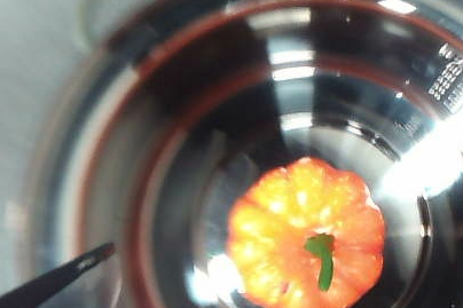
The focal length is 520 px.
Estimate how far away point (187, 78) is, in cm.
24.4
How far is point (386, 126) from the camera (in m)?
0.306
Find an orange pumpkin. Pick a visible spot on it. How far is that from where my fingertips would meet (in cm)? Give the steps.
Where the fingertips would meet: at (301, 257), depth ≈ 13.4 cm
Orange pumpkin: at (306, 227), depth ≈ 22.7 cm
Forward = object depth - fingertip depth = 22.7 - 13.4 = 9.3 cm
Right of the fingertips ≈ 0.2 cm
Down from the fingertips ≈ 0.5 cm
Straight-line distance = √(forward² + right² + down²) = √(9.3² + 0.2² + 0.5²) = 9.3 cm
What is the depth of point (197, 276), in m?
0.279
